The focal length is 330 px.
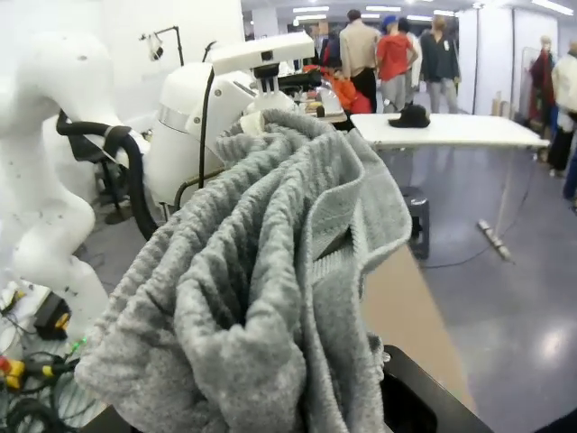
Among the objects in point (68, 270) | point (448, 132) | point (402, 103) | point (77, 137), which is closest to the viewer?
point (68, 270)

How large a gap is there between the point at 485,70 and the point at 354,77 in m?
2.636

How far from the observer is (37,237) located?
0.540m

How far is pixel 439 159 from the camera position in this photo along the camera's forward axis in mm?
3432

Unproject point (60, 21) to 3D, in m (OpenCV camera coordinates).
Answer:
(-2.347, -2.119, 2.267)

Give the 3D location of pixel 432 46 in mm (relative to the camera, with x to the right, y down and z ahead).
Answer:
(1788, -2249, 3366)

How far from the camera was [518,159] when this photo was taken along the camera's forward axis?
326.7 cm

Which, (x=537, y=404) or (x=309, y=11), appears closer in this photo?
(x=537, y=404)

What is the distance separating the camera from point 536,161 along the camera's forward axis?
3138mm

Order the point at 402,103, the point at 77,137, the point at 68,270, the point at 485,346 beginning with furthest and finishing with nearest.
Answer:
1. the point at 402,103
2. the point at 77,137
3. the point at 485,346
4. the point at 68,270

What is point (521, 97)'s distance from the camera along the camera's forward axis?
3490 mm

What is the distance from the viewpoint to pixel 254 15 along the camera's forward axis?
5.141m

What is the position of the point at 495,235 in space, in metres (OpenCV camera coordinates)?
(1.486, 0.063, 2.029)

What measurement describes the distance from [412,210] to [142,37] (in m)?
2.316

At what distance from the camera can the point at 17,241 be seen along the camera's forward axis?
51.2 centimetres

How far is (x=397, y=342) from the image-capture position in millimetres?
541

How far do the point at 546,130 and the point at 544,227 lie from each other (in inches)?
71.17

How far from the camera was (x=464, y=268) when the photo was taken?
6.101ft

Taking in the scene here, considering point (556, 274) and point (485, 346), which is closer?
point (485, 346)

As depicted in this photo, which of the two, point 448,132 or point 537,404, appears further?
point 448,132

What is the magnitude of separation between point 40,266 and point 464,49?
251.67 inches

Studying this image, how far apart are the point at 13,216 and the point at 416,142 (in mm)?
1615

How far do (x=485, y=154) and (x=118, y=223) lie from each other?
4.206 metres
